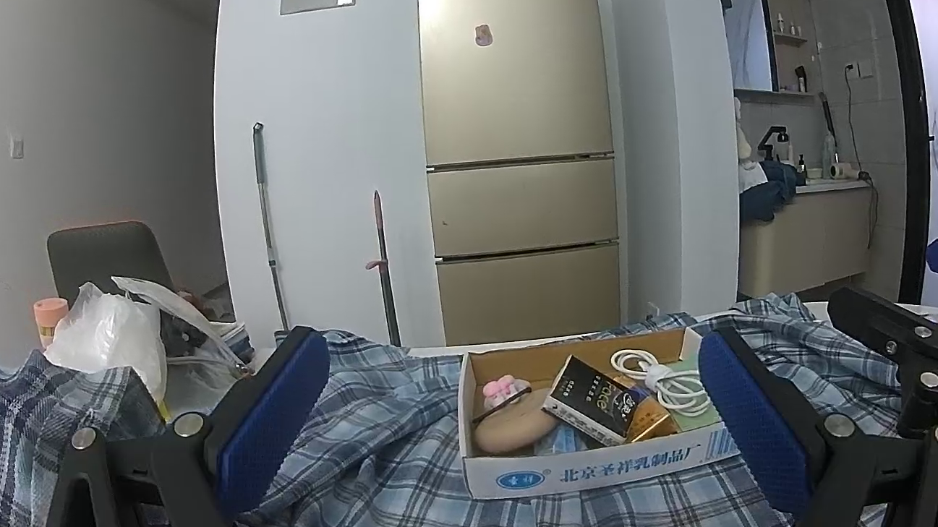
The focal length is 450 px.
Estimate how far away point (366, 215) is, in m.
1.628
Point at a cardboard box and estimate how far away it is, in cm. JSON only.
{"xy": [493, 477], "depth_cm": 24.9}
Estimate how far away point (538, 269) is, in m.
1.214
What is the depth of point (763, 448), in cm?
7.5
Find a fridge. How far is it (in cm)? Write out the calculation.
Position in the image: (517, 125)
Edges: (424, 125), (609, 111)
Apparent span = √((609 − 424)² + (125 − 111)²) = 186 px
Physical span ≈ 51.2 cm
Depth = focal length × physical span ÷ apparent span = 450 × 51.2 ÷ 186 = 123.9 cm
